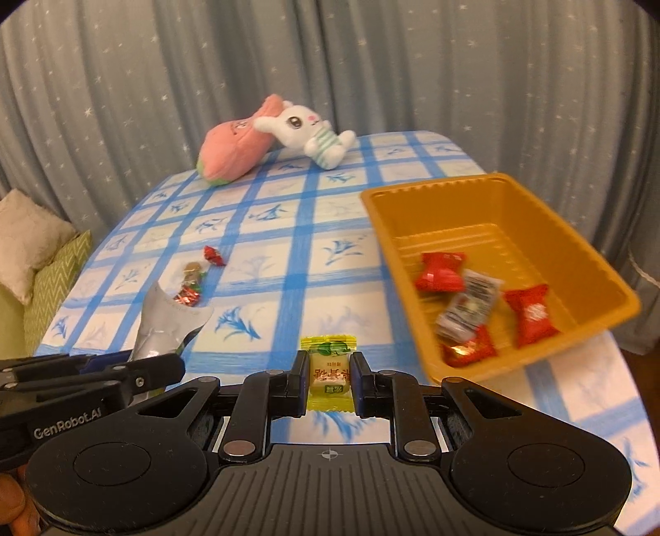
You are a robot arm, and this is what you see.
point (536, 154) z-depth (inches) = 31.8
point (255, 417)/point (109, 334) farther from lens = point (109, 334)
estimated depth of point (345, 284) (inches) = 13.5
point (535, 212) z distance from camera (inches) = 11.7
